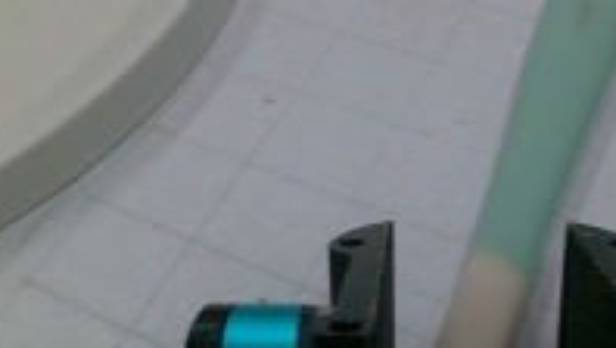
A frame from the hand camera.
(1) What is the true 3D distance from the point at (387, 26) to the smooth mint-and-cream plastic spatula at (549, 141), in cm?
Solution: 5.1
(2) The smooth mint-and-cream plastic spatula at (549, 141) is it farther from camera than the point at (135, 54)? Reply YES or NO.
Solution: NO
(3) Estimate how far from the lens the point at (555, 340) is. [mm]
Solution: 106
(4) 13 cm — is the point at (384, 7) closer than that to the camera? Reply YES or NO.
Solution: NO
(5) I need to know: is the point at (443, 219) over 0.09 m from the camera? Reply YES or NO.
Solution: YES
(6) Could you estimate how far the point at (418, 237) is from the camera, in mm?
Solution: 123
